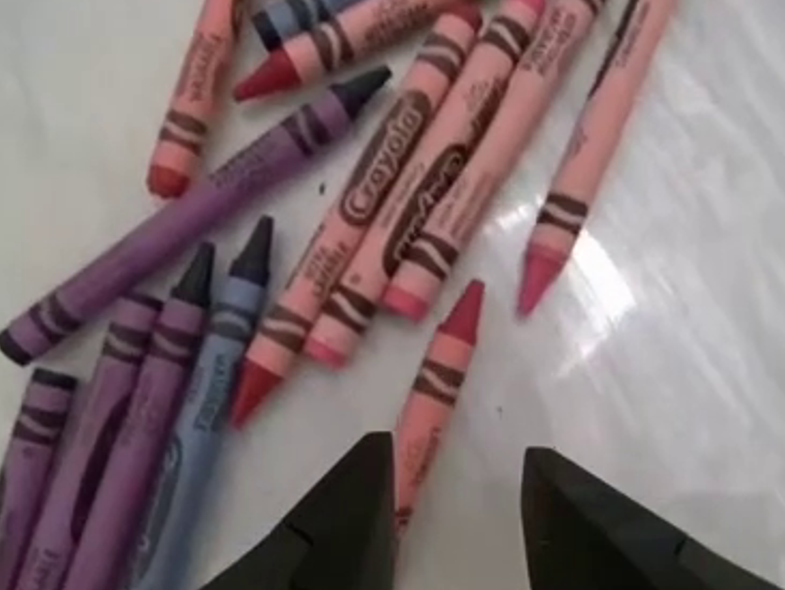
Query: Please give the horizontal and the vertical move that line up the jaws with the short red crayon at [436, 387]. Reply in plain English.
Result: I'd say 0.005 m left and 0.006 m up.
Query: After a 0.01 m push forward along its pointing axis, is the end effector still shy of the short red crayon at [436, 387]? Reply YES or NO.
Result: YES
